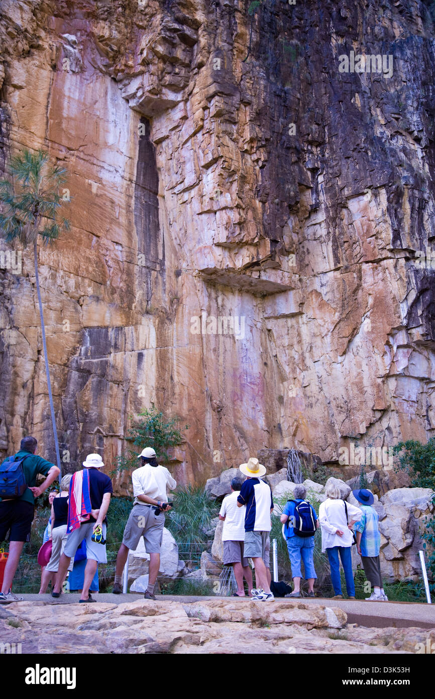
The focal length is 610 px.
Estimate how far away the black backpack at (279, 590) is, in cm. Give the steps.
Endpoints: (270, 588), (292, 588)
True span ≈ 29.7 cm
Span in pixels = 292 - 270 = 22 px
Distance from the camera = focal length * true span / span in pixels = 610 * 29.7 / 22 = 823.5 cm
